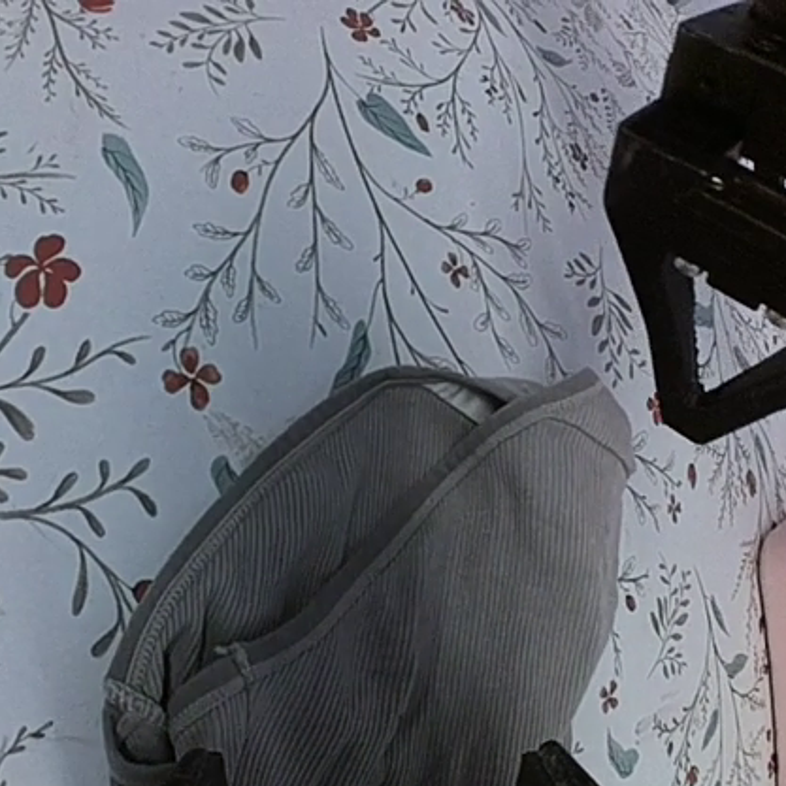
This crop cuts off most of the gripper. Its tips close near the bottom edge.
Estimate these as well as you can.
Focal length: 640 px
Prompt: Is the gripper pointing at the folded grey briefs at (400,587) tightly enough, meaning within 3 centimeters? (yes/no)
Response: Yes.

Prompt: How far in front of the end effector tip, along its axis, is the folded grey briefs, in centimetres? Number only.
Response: 7.1

